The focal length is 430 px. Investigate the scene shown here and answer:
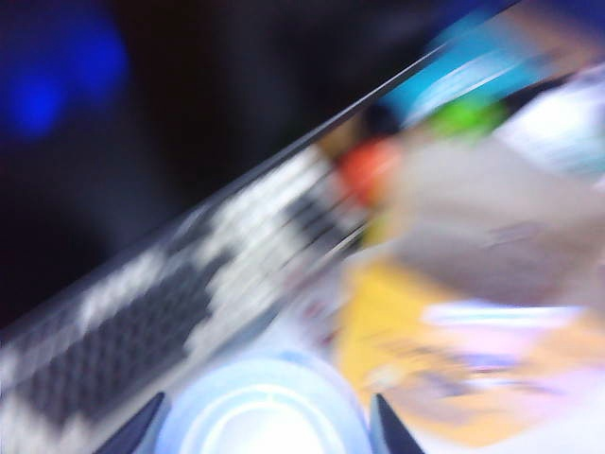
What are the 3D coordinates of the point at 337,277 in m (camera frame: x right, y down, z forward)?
(0.031, 0.056, 0.488)

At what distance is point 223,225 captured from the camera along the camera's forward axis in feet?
1.671

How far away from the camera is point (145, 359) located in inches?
17.59

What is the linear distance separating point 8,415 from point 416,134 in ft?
1.720

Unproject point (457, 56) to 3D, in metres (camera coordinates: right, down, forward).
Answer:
(0.202, -0.237, 0.594)

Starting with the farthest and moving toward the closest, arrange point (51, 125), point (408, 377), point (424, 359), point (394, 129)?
1. point (394, 129)
2. point (408, 377)
3. point (424, 359)
4. point (51, 125)

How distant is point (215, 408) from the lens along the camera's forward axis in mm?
93

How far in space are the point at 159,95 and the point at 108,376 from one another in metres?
0.308

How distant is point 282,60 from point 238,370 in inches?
10.69

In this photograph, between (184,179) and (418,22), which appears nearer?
(184,179)

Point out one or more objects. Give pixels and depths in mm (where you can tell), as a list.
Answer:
- transparent tape (260,421)
- orange ball (364,169): 481 mm
- tilted keyboard (189,304): 470 mm

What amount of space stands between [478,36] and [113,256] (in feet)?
1.861

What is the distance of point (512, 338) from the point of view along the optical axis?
217mm

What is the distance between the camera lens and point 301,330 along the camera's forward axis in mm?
482

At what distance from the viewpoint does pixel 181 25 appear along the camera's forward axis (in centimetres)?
25.2

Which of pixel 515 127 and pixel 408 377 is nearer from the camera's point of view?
pixel 408 377

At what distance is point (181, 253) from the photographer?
49.4cm

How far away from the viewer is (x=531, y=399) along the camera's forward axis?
0.268 meters
